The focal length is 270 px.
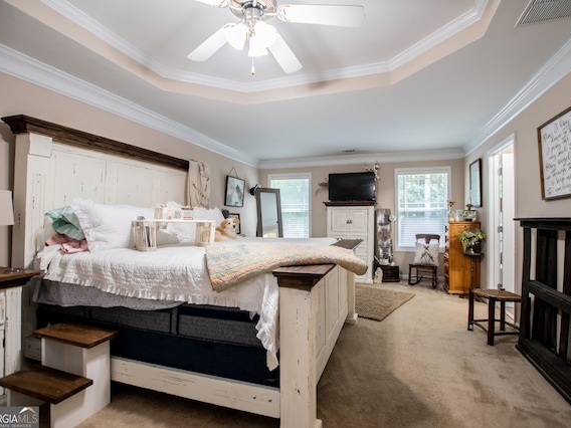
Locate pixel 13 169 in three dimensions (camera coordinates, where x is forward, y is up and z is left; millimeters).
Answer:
(2108, 337, 2040)

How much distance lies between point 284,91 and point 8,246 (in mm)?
2667

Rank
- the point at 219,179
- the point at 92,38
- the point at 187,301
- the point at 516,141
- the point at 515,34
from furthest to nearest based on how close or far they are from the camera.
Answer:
the point at 219,179 > the point at 516,141 > the point at 92,38 > the point at 515,34 > the point at 187,301

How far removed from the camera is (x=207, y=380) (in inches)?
58.4

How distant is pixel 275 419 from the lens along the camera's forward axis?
5.08 feet

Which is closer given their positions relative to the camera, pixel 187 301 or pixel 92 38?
pixel 187 301

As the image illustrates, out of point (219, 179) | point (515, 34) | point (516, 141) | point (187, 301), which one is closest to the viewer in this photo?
point (187, 301)

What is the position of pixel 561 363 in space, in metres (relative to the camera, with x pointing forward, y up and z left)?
(1.78, -1.04, -1.92)

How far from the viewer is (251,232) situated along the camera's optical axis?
5849 millimetres

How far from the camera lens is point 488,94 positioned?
265 cm

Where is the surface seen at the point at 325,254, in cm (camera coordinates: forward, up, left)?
(146, -22, -22)

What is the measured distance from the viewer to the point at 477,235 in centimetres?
365

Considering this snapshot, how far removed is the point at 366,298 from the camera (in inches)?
148

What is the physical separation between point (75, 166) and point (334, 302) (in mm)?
2519

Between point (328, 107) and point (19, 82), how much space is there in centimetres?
268

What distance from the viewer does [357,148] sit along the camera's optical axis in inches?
193

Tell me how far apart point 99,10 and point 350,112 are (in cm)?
241

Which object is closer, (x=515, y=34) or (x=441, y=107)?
(x=515, y=34)

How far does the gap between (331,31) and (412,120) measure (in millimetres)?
1922

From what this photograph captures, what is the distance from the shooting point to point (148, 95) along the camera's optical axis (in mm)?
2811

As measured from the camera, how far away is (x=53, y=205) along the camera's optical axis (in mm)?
2225

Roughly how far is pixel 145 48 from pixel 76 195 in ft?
4.56

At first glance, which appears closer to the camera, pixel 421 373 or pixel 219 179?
pixel 421 373
